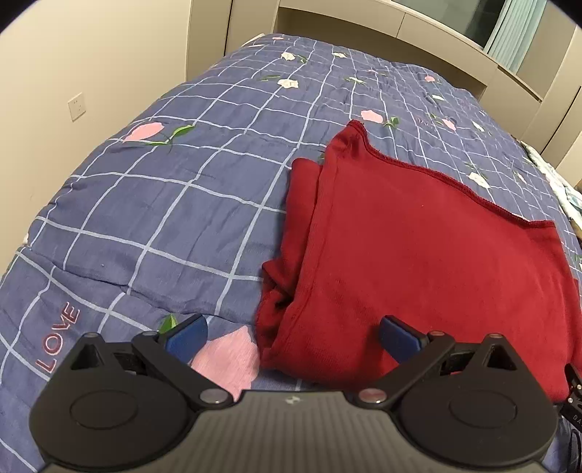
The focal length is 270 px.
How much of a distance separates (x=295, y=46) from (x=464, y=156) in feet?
2.025

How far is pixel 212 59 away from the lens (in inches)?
51.30

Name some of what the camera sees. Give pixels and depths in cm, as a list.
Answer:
- blue checked quilt (164, 204): 19.8 cm
- dark red knit garment (418, 255): 19.7 cm

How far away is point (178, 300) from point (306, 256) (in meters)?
0.087

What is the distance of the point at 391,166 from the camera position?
10.94 inches

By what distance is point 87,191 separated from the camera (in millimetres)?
190

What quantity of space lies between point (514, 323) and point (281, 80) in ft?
1.689

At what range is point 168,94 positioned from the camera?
13.33 inches

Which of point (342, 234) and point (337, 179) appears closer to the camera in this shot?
point (342, 234)

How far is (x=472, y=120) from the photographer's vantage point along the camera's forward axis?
24.57 inches

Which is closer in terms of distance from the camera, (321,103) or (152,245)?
(152,245)

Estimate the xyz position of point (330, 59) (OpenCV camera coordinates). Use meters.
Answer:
(0.108, -0.562, 0.633)

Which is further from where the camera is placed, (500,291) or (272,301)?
(500,291)

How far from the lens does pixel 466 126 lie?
55.6 centimetres

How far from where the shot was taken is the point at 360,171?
0.802 feet

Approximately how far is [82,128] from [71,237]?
3.376ft

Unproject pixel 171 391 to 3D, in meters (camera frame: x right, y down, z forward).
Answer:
(-0.031, 0.035, 0.058)

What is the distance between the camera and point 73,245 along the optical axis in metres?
0.160
